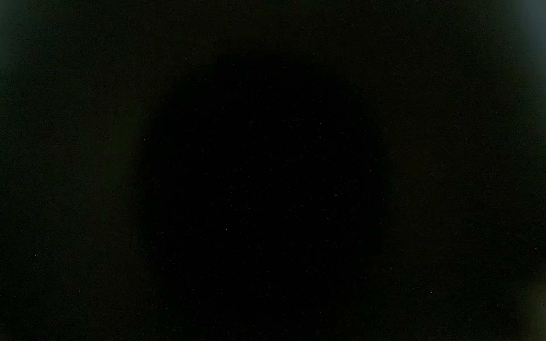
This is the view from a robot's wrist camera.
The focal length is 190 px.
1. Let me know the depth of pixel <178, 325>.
about 4.2 centimeters
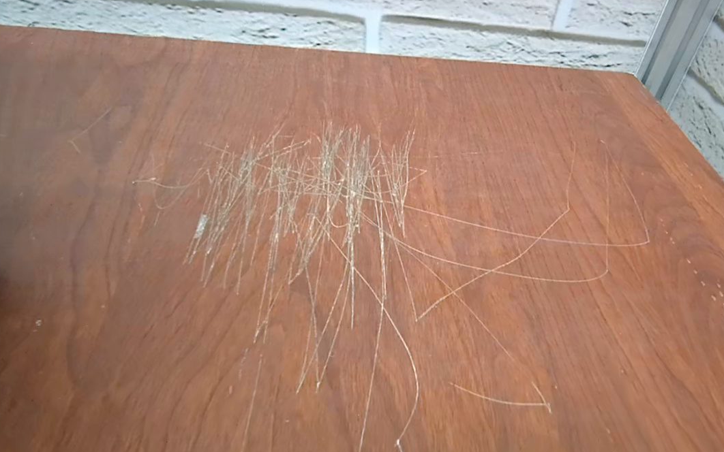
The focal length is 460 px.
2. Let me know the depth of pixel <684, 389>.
about 19.3 centimeters
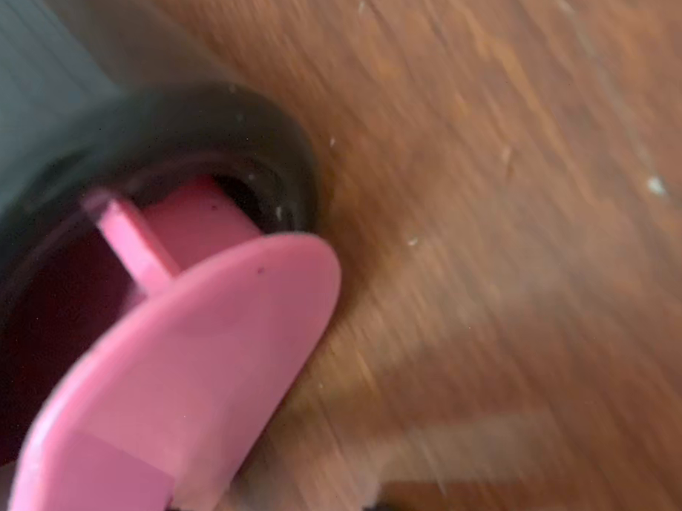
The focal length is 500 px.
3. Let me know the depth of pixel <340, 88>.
about 8.7 centimeters
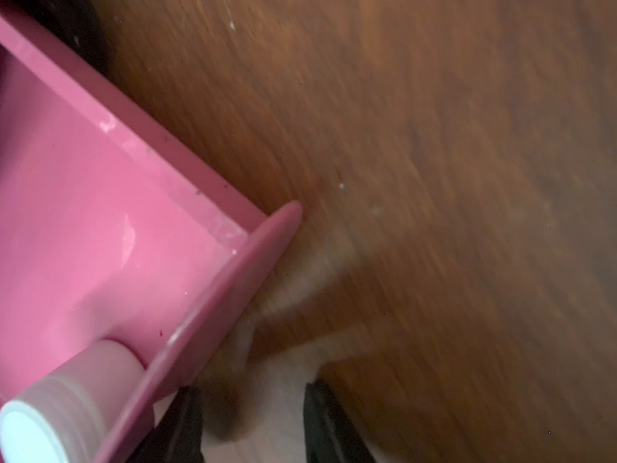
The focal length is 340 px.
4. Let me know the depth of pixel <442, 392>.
about 8.4 centimeters
